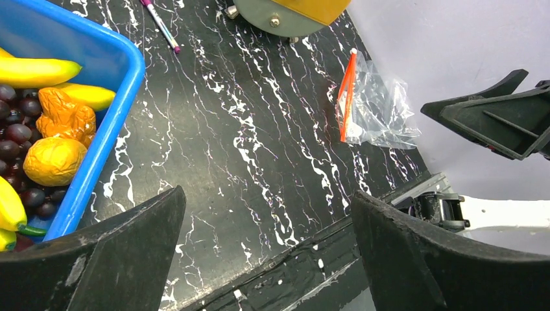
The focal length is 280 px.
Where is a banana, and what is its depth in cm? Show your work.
Location: (25, 72)
Edge pixels: (39, 87), (41, 58)
Apparent size = √((41 - 39)² + (87 - 58)²) = 29 px
Actual size ≈ 3.3 cm
Distance = focal length × actual size / apparent size = 280 × 3.3 / 29 = 31.9 cm
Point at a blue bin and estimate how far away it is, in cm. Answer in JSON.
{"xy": [45, 32], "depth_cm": 31.3}
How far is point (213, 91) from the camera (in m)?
0.511
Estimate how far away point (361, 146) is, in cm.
66.4
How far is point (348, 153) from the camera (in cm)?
63.3
